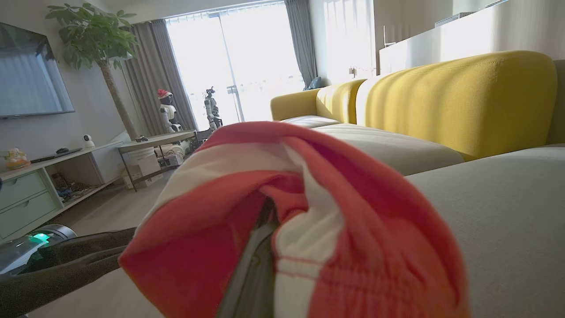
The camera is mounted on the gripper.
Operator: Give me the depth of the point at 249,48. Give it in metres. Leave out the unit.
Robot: 3.87
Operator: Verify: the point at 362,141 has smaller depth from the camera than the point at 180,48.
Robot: Yes.
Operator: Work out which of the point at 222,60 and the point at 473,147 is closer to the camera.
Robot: point at 473,147
